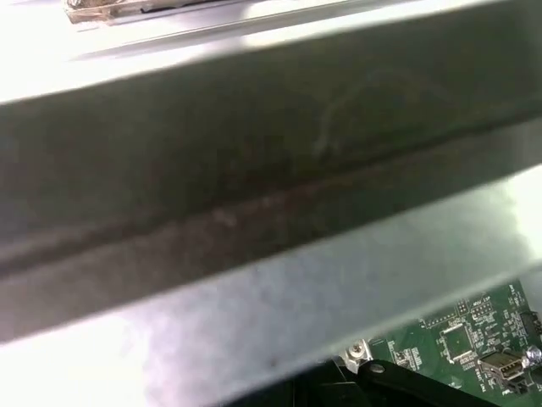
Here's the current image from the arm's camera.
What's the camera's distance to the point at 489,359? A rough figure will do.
18 centimeters
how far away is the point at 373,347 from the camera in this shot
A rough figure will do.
17 centimeters
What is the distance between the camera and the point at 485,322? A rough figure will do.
19 centimeters
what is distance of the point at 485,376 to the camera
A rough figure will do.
18 centimeters
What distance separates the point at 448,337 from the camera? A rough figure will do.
18 centimeters
